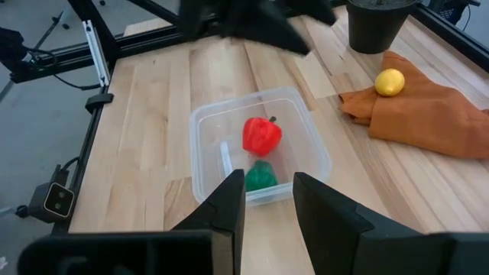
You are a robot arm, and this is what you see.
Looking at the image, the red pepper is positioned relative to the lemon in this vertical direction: down.
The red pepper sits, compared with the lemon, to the left in the photo.
